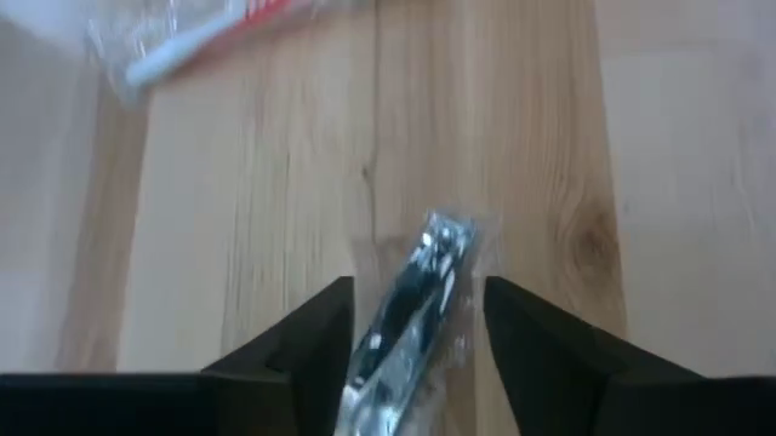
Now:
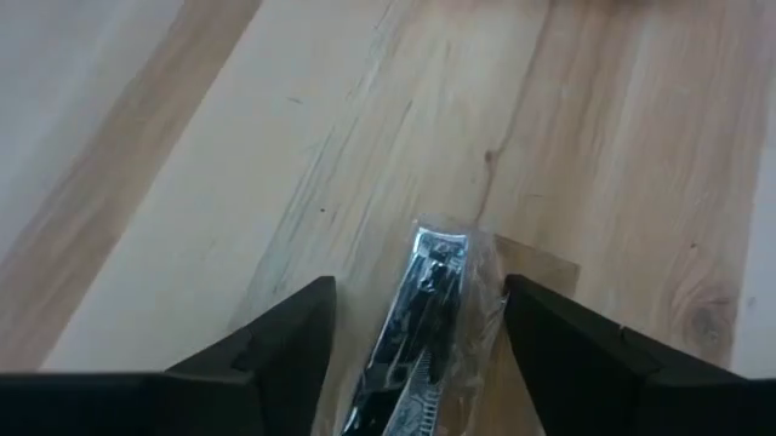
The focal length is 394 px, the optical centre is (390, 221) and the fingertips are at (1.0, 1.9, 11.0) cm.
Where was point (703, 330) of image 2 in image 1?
[591, 251]
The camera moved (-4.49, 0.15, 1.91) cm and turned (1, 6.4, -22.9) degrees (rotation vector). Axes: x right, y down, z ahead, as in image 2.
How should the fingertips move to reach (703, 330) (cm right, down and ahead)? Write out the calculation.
Same point in image 1: (591, 251)
Lens distortion: small
Corrected for the turn = (591, 251) rotated by (-1, -6.4, 22.9) degrees = (513, 320)
Parallax in x = 513 − 703 = -190 px
Pixels from centre = 513 − 390 = 123 px
Depth = (focal length × move right − pixels from centre × move ahead) ÷ parallax = (394 × (-4.49) − 123 × 1.91) ÷ (-190) = (-1769.06 − 234.93) ÷ (-190) = -2003.99 ÷ (-190) = 10.5 cm
Right of the camera ≈ 8.5 cm
Down from the camera ≈ 2.9 cm
Offset = (right, down, depth) − fingertips = (8.5, 2.9, 10.5) − (1.0, 1.9, 11.0) = (7.5, 1.0, -0.5) cm
If I closed now, would that point be between the fingertips? no
